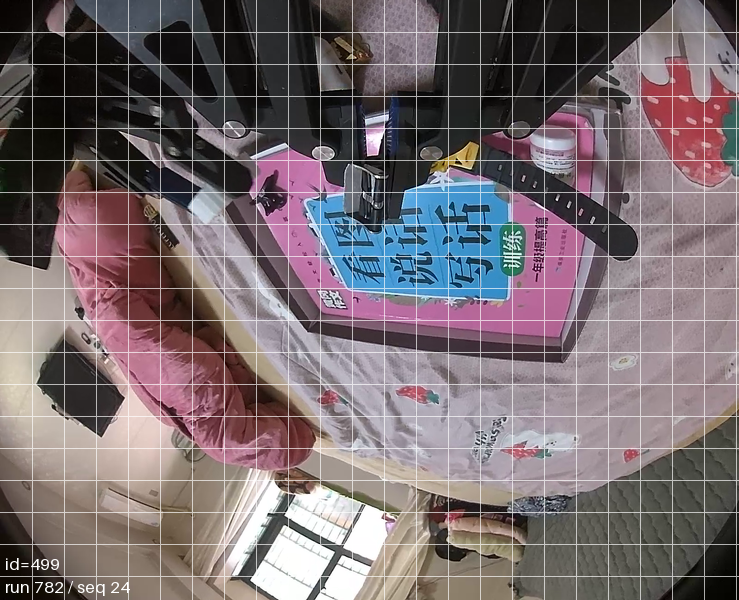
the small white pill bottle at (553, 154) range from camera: 11.6 cm
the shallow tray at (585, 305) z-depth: 17.7 cm
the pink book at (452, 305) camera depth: 26.8 cm
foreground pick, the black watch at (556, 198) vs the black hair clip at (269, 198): The black watch
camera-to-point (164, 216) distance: 39.4 cm
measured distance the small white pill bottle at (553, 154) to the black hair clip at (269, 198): 22.2 cm
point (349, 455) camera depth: 121.2 cm
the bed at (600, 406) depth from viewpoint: 27.1 cm
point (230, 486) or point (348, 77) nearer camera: Point (348, 77)
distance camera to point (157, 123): 8.5 cm
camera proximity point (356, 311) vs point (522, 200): Point (522, 200)
